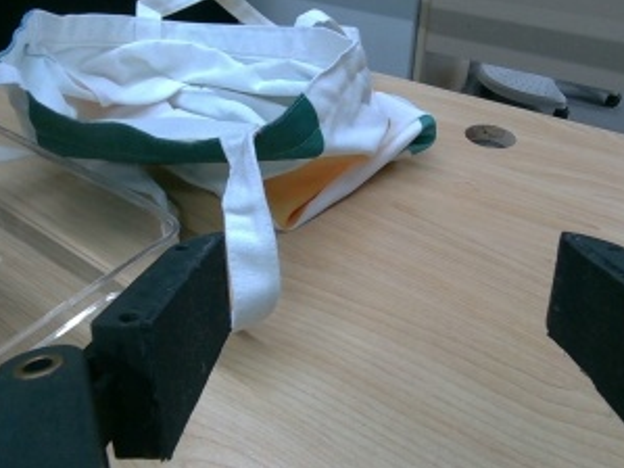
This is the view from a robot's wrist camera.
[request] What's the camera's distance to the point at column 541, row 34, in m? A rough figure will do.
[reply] 1.25 meters
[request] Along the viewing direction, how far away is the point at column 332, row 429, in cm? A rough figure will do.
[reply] 21 centimeters
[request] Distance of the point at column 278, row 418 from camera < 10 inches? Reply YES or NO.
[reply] YES
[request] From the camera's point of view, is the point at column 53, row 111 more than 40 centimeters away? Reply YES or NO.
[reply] NO
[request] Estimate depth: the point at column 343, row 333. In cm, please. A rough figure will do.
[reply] 25 centimeters
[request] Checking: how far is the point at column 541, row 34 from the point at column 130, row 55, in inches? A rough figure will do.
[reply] 48 inches
